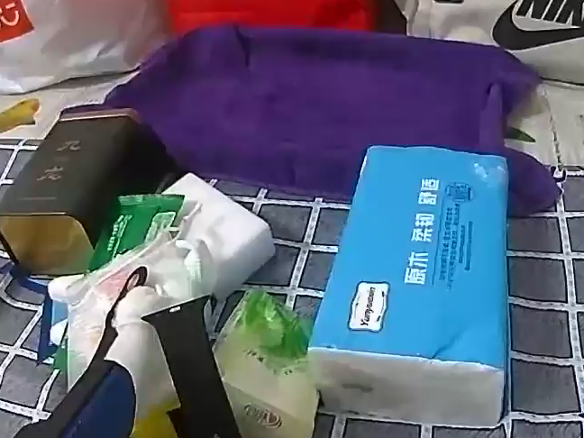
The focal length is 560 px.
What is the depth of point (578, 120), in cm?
46.5
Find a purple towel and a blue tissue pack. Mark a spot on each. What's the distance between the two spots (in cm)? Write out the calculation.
Purple towel: pixel (260, 106), depth ≈ 49.4 cm
Blue tissue pack: pixel (411, 326), depth ≈ 23.9 cm
Gap in the image plane ≈ 18.3 cm
Depth gap = 49.4 − 23.9 = 25.5 cm
Distance = √(gap in the image plane² + depth gap²) = √(18.3² + 25.5²) = 31.4 cm
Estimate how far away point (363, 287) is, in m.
0.258
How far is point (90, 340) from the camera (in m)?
0.267
